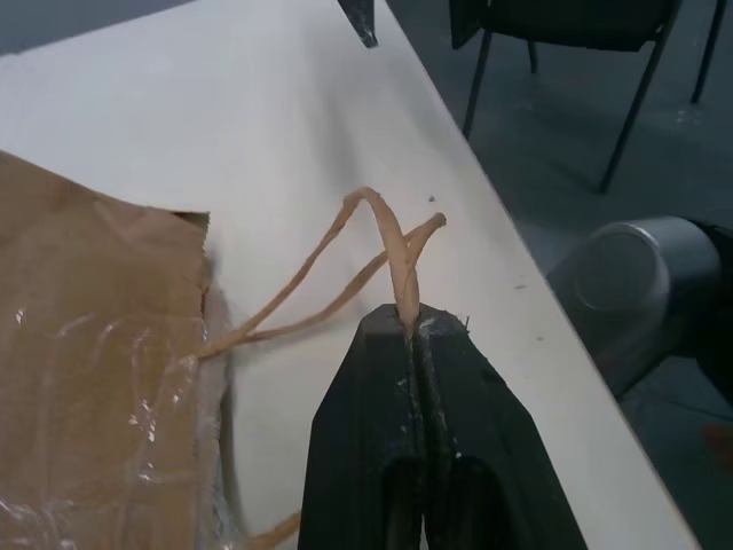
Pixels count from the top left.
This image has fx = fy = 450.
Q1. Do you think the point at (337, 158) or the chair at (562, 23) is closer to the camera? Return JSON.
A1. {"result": "point at (337, 158)"}

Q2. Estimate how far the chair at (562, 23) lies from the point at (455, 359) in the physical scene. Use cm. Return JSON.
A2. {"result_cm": 106}

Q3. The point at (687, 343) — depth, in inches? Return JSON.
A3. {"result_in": 12}

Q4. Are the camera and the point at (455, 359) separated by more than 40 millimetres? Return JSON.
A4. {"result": true}

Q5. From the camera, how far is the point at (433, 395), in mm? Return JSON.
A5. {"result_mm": 67}

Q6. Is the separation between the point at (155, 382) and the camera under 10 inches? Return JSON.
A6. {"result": true}

